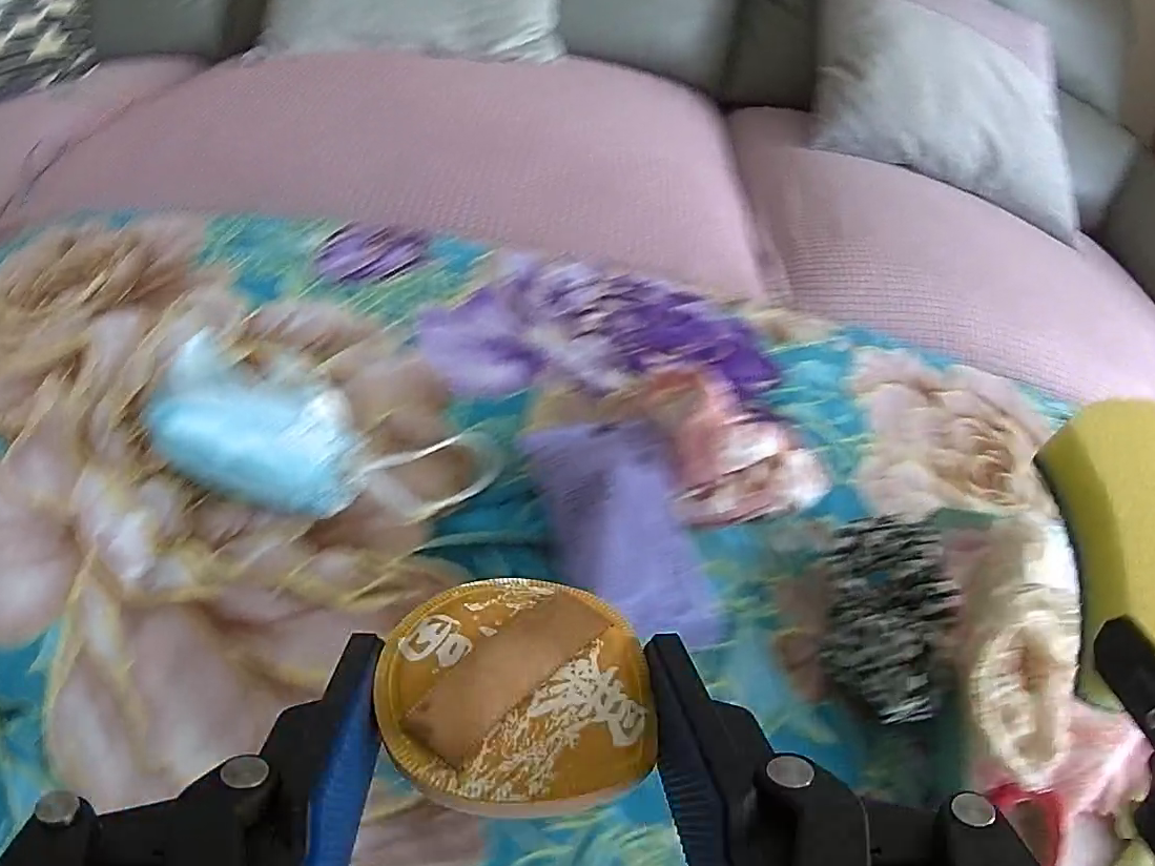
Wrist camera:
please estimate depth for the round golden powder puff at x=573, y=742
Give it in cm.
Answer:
9.8 cm
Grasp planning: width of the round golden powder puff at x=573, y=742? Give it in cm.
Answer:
4.6 cm
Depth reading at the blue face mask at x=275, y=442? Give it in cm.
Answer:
24.7 cm
